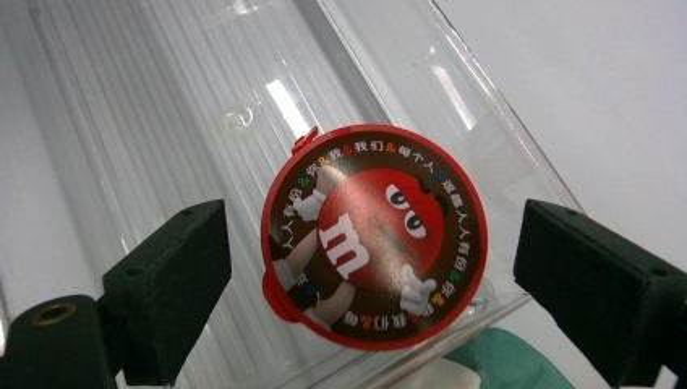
### Quick check: width of the round red candy tin @ [373, 232]?
63 mm.

### Tell me how far into the scene the round red candy tin @ [373, 232] sits, measured from the camera.
96 mm.

